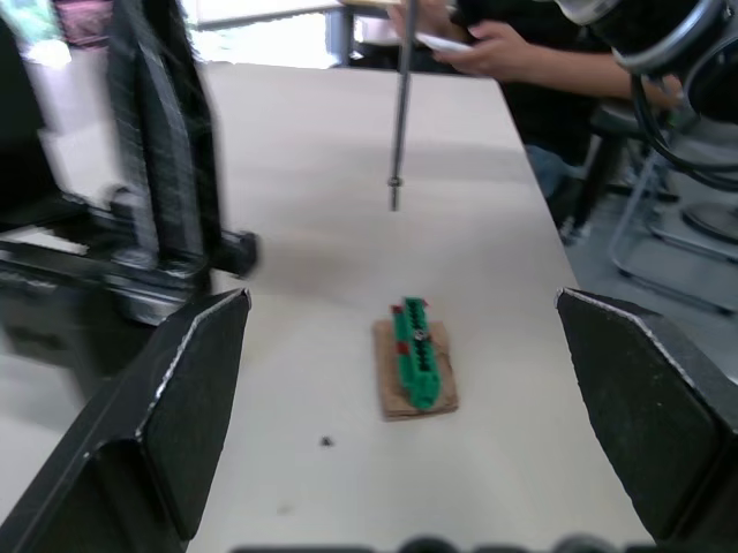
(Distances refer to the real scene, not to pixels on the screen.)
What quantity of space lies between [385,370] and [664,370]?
11.4 centimetres

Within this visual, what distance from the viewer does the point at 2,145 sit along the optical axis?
0.401ft

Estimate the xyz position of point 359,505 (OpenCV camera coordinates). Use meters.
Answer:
(-0.003, 0.068, 0.133)

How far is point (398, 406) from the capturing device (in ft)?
0.517

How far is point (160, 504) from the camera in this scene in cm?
6.2

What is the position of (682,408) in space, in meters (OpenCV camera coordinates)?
(0.045, 0.019, 0.064)

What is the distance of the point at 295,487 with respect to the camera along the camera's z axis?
136 mm

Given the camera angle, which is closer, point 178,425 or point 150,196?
point 178,425

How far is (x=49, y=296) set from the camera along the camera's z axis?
0.349 feet

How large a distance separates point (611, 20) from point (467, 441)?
231 millimetres

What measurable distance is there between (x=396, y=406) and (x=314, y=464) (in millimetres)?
34

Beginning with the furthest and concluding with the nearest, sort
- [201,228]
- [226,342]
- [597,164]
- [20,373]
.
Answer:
[597,164] → [20,373] → [201,228] → [226,342]

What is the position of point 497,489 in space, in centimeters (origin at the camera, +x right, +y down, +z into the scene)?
(3.9, 6.6, 13.9)

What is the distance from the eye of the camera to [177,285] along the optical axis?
111 millimetres

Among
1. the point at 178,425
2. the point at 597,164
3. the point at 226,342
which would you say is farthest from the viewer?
the point at 597,164

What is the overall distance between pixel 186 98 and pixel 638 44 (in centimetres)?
25.6

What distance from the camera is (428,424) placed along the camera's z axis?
15.7 centimetres

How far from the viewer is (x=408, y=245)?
25.3cm

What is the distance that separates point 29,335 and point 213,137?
71mm

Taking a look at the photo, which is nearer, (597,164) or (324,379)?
(324,379)

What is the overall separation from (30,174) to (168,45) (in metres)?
0.070

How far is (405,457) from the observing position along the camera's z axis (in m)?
0.146
